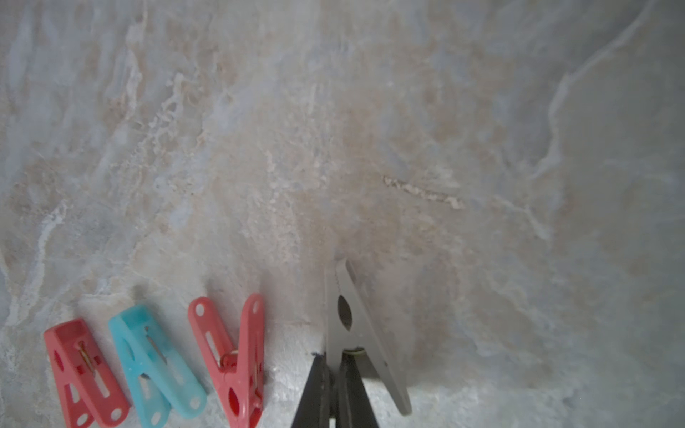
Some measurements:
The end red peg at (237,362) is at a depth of 102 millimetres.
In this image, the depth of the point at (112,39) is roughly 105 millimetres.
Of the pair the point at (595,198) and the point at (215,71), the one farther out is the point at (215,71).
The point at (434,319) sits 87 millimetres from the camera.
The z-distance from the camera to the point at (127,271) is 119 millimetres.
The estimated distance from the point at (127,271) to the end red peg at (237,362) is 71 millimetres.
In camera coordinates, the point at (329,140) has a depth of 88 millimetres.
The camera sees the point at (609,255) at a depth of 73 millimetres.
